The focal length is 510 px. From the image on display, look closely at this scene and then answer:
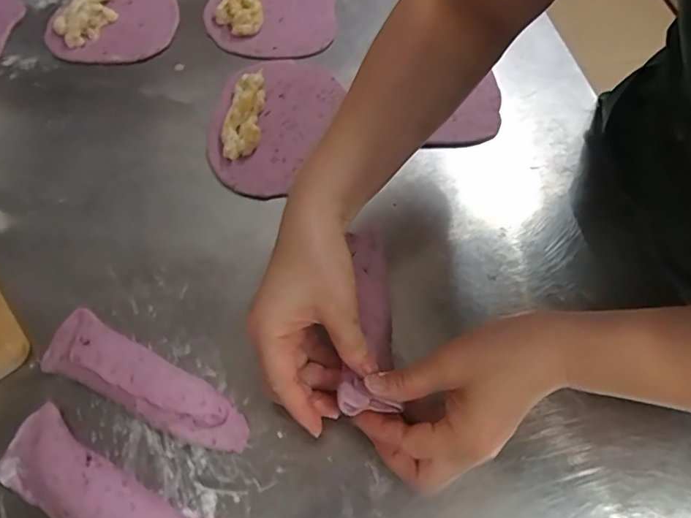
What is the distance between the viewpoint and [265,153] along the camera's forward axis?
47.2 cm

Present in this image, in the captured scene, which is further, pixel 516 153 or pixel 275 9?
pixel 275 9

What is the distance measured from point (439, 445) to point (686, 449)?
0.187 meters

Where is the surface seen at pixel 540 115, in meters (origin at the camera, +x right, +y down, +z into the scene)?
(0.195, -0.143, 0.502)

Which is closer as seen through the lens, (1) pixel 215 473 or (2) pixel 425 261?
(1) pixel 215 473

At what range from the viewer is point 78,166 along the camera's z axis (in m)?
0.464

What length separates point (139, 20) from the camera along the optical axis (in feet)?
1.806

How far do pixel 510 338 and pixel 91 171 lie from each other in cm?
38.4

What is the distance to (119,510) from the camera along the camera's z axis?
310 mm

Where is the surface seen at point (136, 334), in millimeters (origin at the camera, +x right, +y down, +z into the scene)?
(-157, 56, 391)

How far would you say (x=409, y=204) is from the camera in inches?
18.00

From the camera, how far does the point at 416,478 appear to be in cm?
32.0

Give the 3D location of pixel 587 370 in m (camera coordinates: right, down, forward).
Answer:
(0.136, 0.062, 0.288)

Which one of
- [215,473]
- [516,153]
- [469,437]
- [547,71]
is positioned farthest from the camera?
[547,71]

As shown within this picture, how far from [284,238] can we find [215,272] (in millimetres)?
118

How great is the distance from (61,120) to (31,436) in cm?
29.5

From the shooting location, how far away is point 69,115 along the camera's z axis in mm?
491

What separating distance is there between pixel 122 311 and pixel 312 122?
23.8cm

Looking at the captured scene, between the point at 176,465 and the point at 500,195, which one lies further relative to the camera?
the point at 500,195

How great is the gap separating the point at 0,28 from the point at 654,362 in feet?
2.169

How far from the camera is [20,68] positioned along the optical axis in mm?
518

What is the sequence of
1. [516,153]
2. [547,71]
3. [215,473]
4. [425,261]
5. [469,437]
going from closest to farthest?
[469,437]
[215,473]
[425,261]
[516,153]
[547,71]

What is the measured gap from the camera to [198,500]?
33.9 cm
